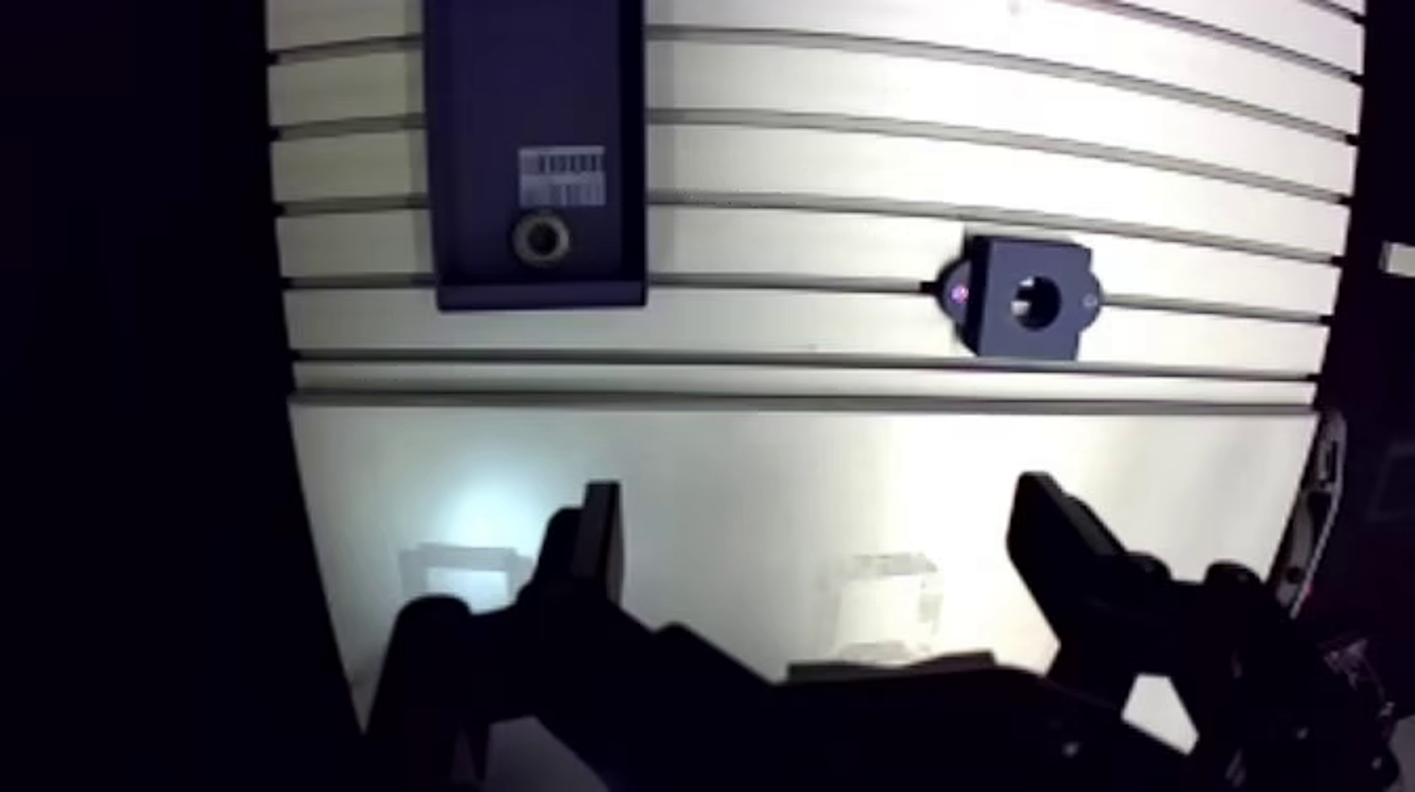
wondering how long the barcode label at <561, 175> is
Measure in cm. about 5.1 centimetres
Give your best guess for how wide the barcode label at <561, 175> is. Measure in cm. about 3.6 centimetres
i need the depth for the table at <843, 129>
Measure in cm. about 46.0 centimetres
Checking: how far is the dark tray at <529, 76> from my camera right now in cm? about 43.6 centimetres
